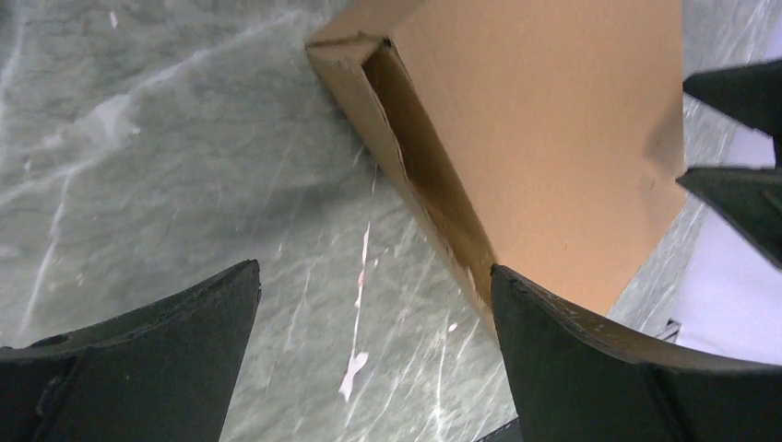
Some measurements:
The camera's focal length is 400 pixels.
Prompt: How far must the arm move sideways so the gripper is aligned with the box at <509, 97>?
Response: Right 2.1 inches.

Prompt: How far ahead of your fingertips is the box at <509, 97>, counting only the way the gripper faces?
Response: About 2.4 inches.

